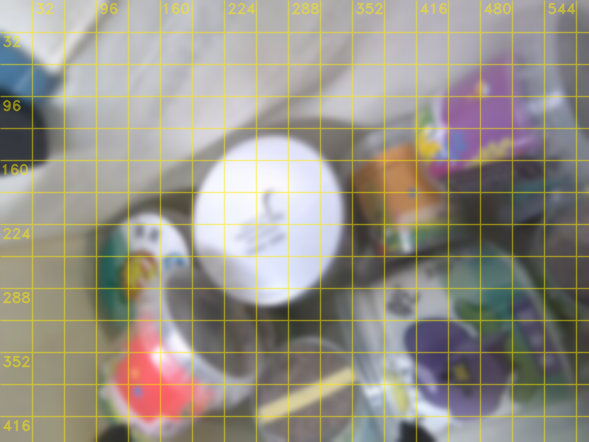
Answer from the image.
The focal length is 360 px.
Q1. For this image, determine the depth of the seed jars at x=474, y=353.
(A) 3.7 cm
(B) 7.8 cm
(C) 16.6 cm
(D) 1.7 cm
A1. C

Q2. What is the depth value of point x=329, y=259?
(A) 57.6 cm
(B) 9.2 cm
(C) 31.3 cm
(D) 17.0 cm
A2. D

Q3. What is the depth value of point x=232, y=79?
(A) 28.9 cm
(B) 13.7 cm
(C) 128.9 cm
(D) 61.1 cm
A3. B

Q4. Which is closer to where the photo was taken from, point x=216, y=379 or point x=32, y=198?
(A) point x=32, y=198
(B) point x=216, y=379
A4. A

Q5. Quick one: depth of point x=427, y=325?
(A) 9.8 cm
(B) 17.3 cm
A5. B

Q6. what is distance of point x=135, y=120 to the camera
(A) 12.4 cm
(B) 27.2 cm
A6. A

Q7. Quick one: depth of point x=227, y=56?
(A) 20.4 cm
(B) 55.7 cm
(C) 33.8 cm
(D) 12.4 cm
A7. D

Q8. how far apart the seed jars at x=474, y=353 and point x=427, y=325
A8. 2.2 cm

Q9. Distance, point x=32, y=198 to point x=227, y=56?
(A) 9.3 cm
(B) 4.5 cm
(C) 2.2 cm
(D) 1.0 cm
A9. A

